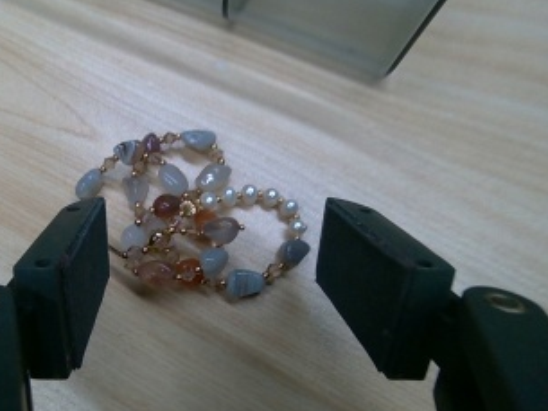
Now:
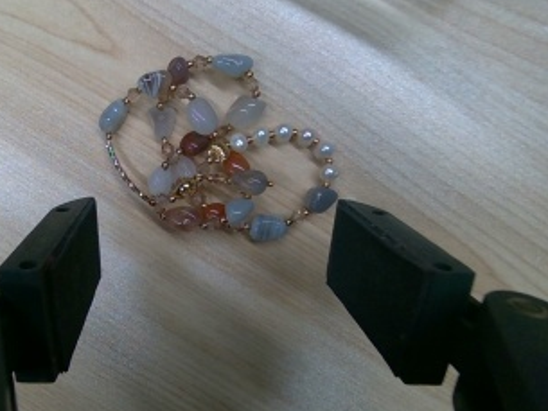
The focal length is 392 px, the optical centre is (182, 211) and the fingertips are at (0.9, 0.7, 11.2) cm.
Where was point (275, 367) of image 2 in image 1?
out of view
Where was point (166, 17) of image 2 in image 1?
[139, 109]
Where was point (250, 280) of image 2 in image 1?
[231, 346]
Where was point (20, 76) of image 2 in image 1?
[5, 156]
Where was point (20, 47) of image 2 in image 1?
[9, 134]
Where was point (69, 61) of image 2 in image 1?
[51, 144]
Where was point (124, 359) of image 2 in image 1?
out of view
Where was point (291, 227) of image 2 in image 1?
[269, 284]
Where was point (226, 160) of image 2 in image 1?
[197, 214]
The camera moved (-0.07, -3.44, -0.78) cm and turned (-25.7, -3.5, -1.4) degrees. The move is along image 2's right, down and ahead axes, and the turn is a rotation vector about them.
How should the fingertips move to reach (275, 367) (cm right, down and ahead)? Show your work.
Match in image 1: out of view, so can't triangulate
Depth by eye ≈ 12.4 cm
Right of the camera = (x − centre x) × depth ÷ focal length = (275 − 182) × 12.4 ÷ 392 = 2.9 cm
Down from the camera = (y − centre y) × depth ÷ focal length = (367 − 211) × 12.4 ÷ 392 = 4.9 cm
From the fingertips = (right, down, depth) − fingertips = (2.9, 4.9, 12.4) − (0.9, 0.7, 11.2) = (2.0, 4.2, 1.2) cm
Between the fingers? no
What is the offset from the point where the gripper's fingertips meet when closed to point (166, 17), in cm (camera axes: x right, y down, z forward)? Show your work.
Match in image 1: (139, 109)
Lens distortion: small
Without the rotation = (139, 109) rotated by (25.7, 3.5, 1.4) degrees = (161, -121)
Disparity in y = -121 − 17 = -138 px
Pixels from centre = -121 − 211 = -332 px
Depth = (focal length × move down − pixels from centre × move ahead) ÷ disparity = (392 × (-3.44) − (-332) × (-0.78)) ÷ (-138) = (-1348.48 − 258.96) ÷ (-138) = -1607.44 ÷ (-138) = 11.6 cm
Right of the camera = (x − centre x) × depth ÷ focal length = (166 − 182) × 11.6 ÷ 392 = -0.5 cm
Down from the camera = (y − centre y) × depth ÷ focal length = (17 − 211) × 11.6 ÷ 392 = -5.7 cm
From the fingertips = (right, down, depth) − fingertips = (-0.5, -5.7, 11.6) − (0.9, 0.7, 11.2) = (-1.4, -6.4, 0.4) cm
Between the fingers? no
